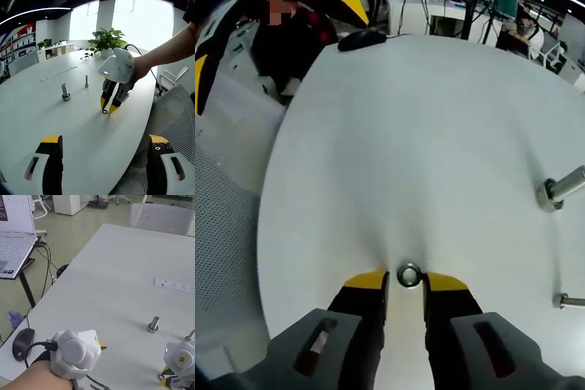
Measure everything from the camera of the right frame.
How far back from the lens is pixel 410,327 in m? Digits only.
0.102

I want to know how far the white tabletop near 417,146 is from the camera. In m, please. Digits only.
0.157

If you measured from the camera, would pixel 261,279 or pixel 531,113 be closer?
pixel 261,279

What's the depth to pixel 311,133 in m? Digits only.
0.173

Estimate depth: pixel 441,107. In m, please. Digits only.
0.176

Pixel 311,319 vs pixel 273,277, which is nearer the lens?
pixel 311,319

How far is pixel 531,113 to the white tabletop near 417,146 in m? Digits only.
0.211

